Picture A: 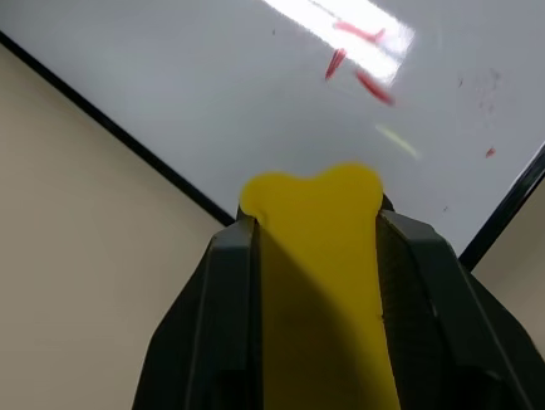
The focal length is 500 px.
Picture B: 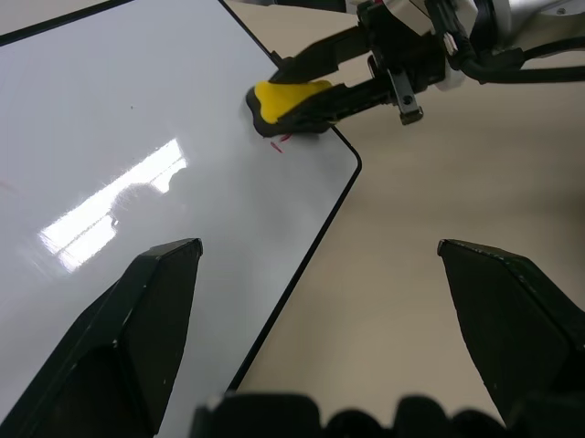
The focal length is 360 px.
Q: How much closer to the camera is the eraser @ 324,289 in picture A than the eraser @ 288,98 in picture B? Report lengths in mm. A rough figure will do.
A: 153
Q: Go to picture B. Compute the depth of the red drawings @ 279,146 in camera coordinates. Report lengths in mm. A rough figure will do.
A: 256
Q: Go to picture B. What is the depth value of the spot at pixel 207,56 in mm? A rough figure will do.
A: 245
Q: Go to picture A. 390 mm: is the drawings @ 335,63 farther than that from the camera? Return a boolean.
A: False
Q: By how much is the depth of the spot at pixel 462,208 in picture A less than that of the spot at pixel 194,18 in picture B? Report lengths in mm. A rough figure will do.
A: 97
